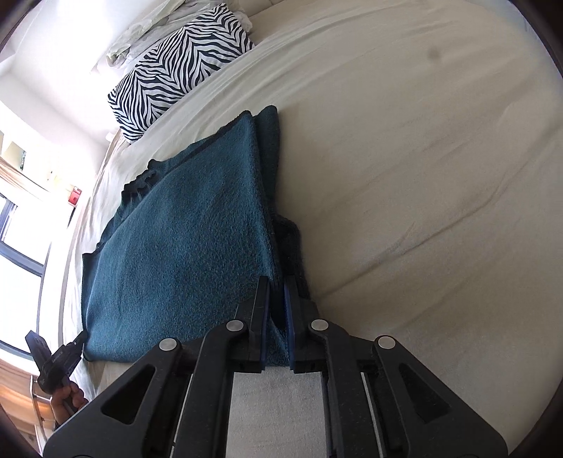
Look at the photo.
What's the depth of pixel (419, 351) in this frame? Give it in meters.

0.093

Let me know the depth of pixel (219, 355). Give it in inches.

2.4

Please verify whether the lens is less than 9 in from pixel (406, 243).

yep

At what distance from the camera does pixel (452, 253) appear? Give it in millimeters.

104

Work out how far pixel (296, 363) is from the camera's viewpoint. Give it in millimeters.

65

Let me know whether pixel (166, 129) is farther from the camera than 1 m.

nope

